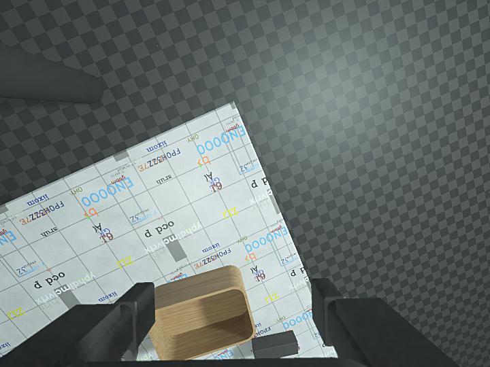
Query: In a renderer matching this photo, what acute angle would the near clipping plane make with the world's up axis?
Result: 73°
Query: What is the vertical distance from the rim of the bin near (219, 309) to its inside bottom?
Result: 46 mm
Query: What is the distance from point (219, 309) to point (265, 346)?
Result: 90 mm
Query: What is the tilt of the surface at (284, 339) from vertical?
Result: 0°
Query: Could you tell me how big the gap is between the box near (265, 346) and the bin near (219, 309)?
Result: 47 mm
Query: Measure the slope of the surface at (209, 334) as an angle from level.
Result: 90°
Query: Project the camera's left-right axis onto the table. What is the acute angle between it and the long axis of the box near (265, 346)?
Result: 5°
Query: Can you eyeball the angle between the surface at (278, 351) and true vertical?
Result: 90°
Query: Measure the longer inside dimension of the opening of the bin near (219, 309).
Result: 121 mm
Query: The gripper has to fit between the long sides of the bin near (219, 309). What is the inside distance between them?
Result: 81 mm
